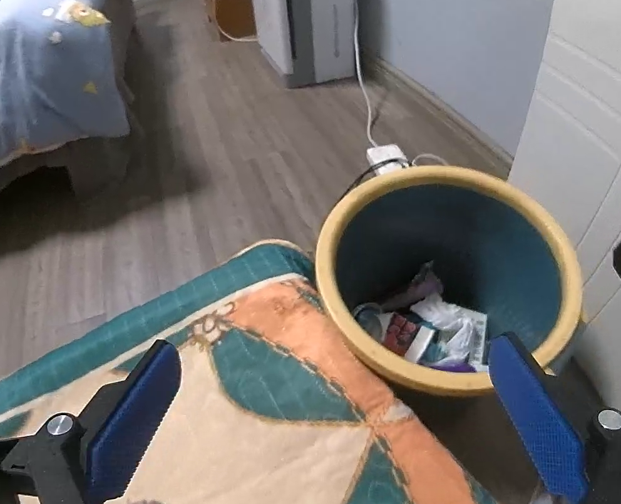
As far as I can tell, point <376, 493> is 24 centimeters from the camera.
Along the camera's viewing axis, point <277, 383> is 30 centimeters out.
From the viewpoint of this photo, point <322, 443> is 27 centimeters away.
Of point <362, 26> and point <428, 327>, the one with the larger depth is point <362, 26>.
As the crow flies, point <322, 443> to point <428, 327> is 25 centimeters.
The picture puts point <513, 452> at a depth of 44 centimeters.
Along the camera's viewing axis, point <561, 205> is 46 centimeters out.
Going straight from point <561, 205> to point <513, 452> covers 36 centimeters.
